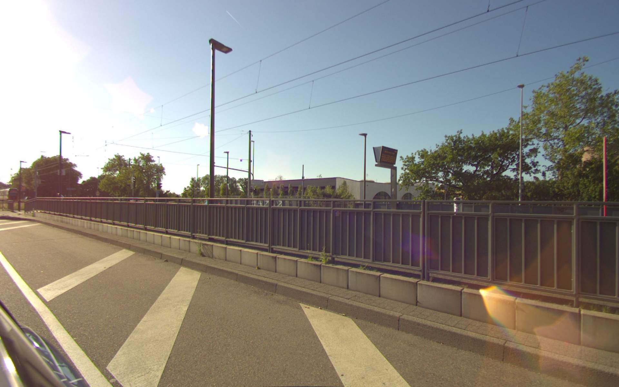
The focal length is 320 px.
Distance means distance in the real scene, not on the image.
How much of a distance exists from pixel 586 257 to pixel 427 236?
4.75 ft

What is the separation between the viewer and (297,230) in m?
5.37

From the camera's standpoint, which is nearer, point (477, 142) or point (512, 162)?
point (477, 142)

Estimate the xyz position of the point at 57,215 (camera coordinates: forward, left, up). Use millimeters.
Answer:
(17306, 13279, -1214)

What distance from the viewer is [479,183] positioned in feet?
106

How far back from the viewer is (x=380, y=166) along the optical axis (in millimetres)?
15981

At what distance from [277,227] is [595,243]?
4145mm

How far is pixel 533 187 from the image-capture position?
24549mm

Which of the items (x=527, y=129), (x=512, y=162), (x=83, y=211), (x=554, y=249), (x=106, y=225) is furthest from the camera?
(x=512, y=162)

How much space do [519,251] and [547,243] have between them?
251 mm

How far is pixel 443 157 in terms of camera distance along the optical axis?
29860mm

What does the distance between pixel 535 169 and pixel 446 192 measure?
8610 millimetres

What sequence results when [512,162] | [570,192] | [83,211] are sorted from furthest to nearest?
[512,162] > [570,192] > [83,211]

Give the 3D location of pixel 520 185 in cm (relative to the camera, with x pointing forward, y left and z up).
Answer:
(2755, -1850, 60)

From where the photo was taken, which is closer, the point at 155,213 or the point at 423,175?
the point at 155,213

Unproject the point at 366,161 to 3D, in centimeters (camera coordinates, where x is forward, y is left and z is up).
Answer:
(1826, -348, 169)

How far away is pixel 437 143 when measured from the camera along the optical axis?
3152cm

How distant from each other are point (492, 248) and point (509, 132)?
2953 centimetres

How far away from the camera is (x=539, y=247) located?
10.2ft

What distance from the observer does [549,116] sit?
2792 centimetres

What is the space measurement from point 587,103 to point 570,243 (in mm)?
26168

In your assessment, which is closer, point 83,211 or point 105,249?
point 105,249

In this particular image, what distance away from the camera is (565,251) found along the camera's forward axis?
3.00m
